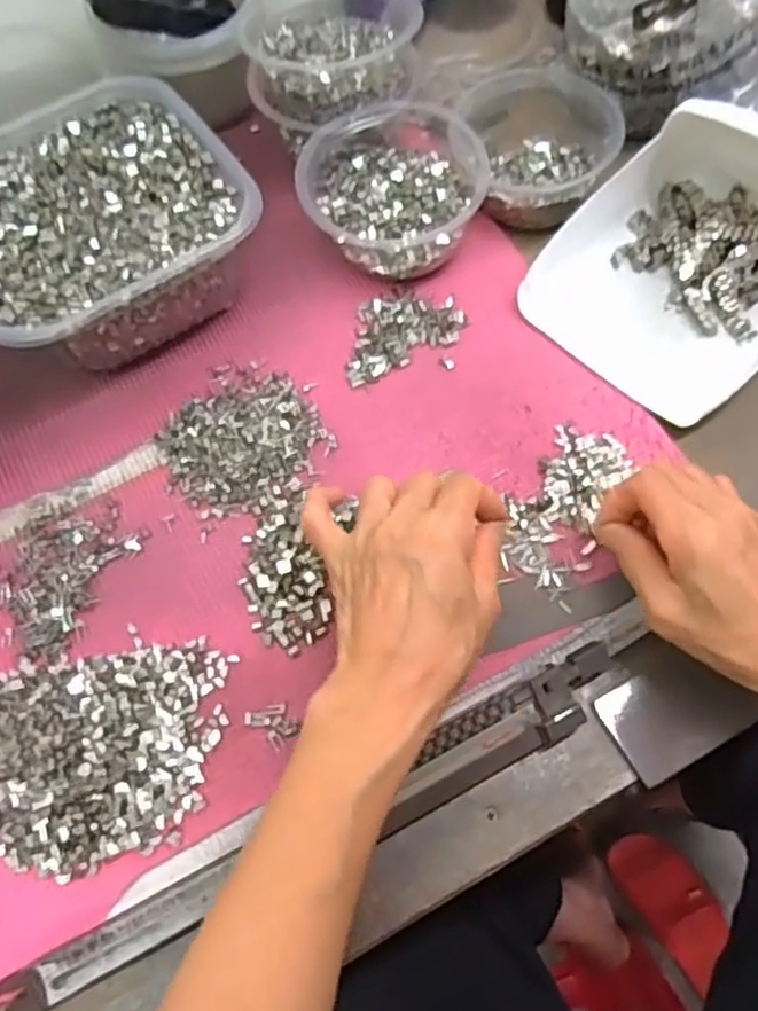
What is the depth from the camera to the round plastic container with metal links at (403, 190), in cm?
50.7
